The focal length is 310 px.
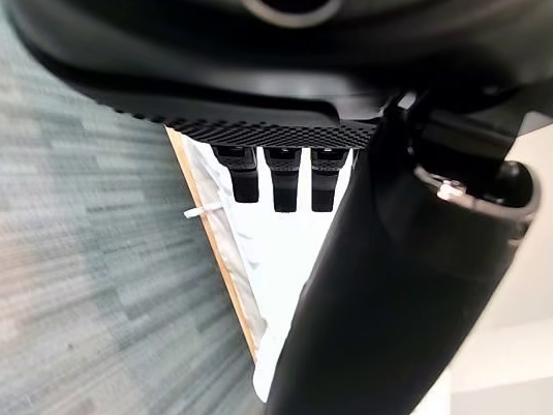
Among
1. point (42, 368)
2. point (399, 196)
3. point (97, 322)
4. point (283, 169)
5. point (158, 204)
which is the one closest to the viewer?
point (399, 196)

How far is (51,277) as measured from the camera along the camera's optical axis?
68.8cm

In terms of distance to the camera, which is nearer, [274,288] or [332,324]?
[332,324]

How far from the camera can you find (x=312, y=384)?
0.07m

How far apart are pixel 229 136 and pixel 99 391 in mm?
793

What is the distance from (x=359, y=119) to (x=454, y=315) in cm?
4.7

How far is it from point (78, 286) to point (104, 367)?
0.601ft

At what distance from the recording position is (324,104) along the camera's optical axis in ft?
0.21

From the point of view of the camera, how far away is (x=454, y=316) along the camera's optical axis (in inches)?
2.27

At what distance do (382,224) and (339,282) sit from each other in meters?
0.02

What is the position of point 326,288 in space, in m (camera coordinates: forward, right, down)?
(0.067, 0.011, 0.017)

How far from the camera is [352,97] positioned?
60mm

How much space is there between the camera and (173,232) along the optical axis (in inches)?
39.64

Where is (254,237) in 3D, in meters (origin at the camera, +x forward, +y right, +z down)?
(0.629, -0.042, 0.060)

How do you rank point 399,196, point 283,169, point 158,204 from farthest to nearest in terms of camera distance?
point 158,204 → point 283,169 → point 399,196

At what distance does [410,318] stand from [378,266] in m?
0.01

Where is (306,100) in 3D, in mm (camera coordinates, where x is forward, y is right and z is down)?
(62, 6, -21)

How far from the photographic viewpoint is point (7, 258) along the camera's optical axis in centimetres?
63.8

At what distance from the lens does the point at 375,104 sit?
6.2 centimetres

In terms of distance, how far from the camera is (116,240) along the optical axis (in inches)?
33.01

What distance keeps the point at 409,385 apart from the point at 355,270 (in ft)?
0.10

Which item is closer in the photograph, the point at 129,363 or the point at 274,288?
the point at 274,288
